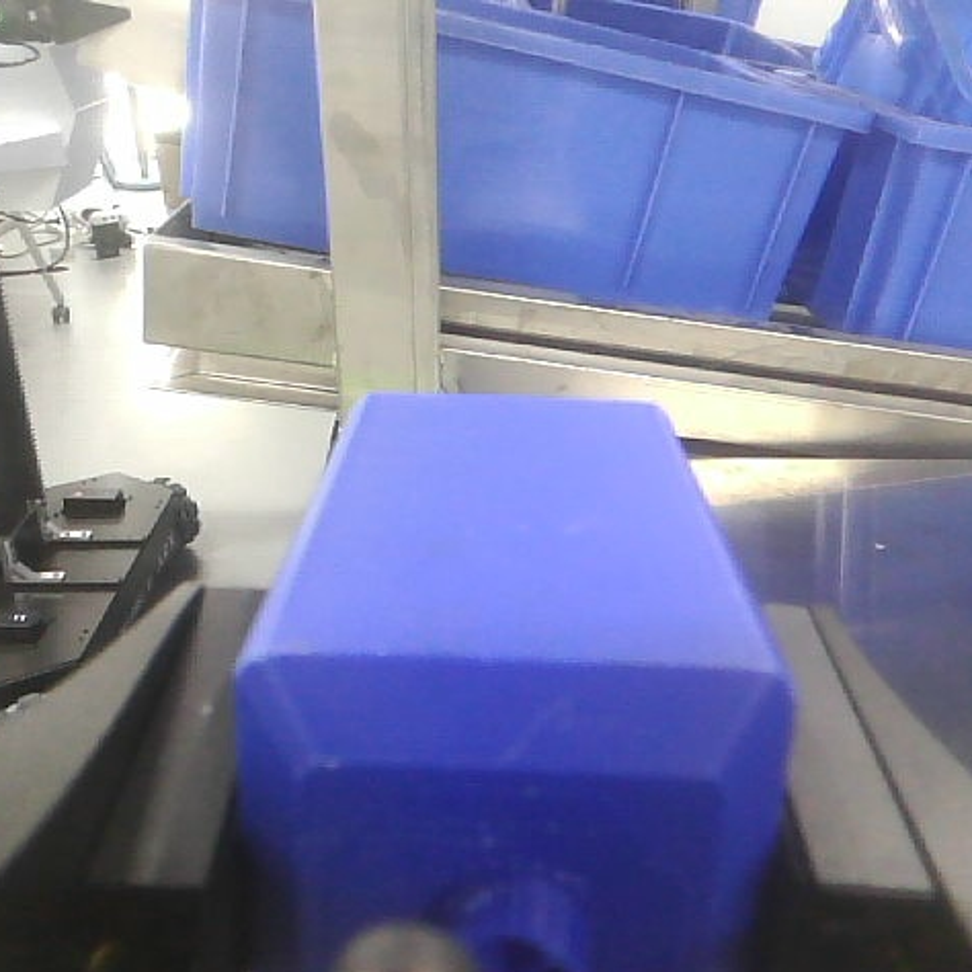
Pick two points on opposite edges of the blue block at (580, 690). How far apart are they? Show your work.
Real size ~ 3.9 cm
Edges: (236, 683), (790, 695)
Apparent size = sqrt((790 - 236)**2 + (695 - 683)**2) = 554 px
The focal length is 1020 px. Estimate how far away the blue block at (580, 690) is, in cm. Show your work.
Distance from the camera = focal length * real size / apparent size = 1020 * 3.9 / 554 = 7.2 cm
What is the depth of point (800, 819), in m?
0.078
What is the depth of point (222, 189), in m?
0.659
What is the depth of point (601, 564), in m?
0.088
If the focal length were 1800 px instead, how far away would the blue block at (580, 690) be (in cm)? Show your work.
Distance from the camera = focal length * real size / apparent size = 1800 * 3.9 / 554 = 12.7 cm
